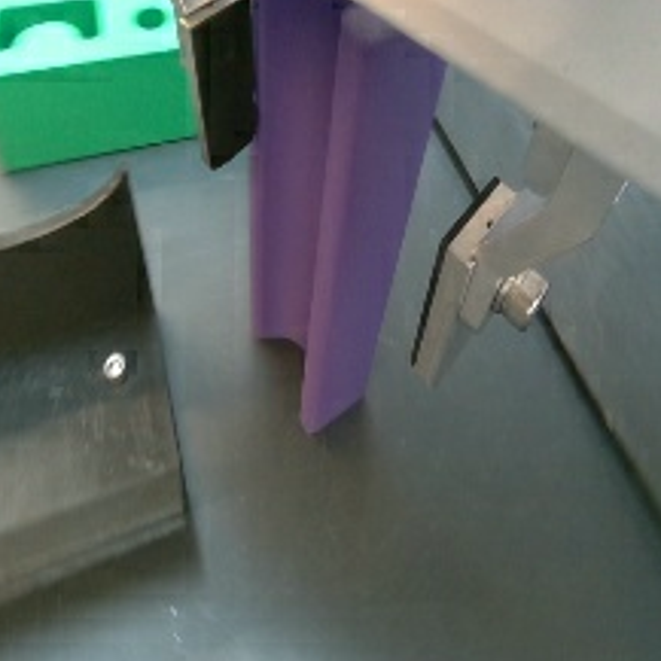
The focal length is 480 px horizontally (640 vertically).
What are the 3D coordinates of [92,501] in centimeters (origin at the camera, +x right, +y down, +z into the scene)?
(-10.0, 5.4, 19.4)

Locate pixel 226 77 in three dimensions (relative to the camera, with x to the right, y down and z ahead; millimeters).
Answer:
(-33, -60, 148)

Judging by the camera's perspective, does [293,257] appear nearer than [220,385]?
Yes

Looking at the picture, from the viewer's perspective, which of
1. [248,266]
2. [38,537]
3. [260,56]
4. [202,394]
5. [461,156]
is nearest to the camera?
[260,56]

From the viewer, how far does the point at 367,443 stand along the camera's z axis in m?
0.231

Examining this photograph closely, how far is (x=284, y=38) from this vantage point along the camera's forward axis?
15.0cm

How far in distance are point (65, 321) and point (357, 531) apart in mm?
158

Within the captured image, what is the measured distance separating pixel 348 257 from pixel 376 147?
0.106 feet

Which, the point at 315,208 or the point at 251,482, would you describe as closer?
the point at 315,208

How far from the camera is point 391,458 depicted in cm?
22.9

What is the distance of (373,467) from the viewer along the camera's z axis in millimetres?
226

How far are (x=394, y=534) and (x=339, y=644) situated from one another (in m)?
0.043

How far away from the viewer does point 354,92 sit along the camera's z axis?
12.2 cm

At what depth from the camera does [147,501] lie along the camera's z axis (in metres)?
0.196

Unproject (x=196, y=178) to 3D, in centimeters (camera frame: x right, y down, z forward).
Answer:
(-8.6, -7.3, 29.9)

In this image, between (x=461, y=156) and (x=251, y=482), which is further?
(x=461, y=156)

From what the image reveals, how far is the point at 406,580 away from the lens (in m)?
0.205

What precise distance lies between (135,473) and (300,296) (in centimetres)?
9.5

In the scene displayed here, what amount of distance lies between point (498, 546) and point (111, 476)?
0.172 metres

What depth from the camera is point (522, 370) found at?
26.2cm

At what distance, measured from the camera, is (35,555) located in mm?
181

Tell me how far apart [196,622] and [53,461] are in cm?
8.2

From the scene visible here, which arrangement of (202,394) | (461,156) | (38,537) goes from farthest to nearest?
(461,156) → (202,394) → (38,537)
